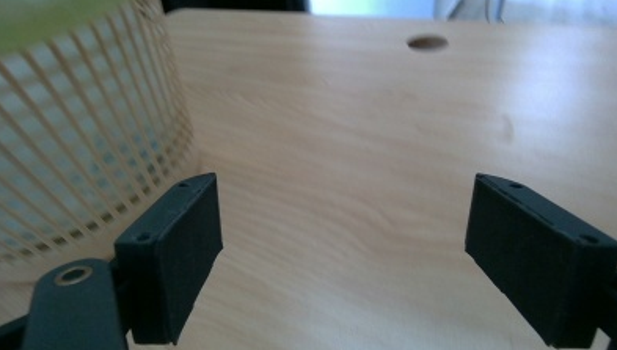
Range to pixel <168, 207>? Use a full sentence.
Along the camera's viewing axis, pixel <168, 207> is 3.1 in out.
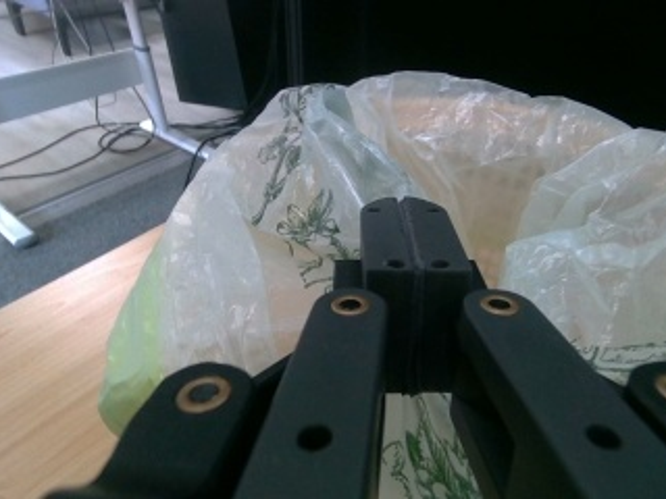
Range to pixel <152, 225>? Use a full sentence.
Along the camera's viewing axis, pixel <152, 225> is 65.3 in out.
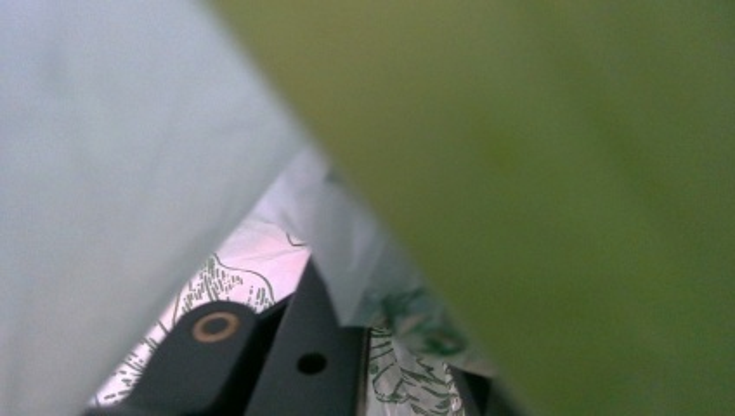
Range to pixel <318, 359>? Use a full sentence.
Along the camera's viewing axis, pixel <318, 359> is 2.1 in out.
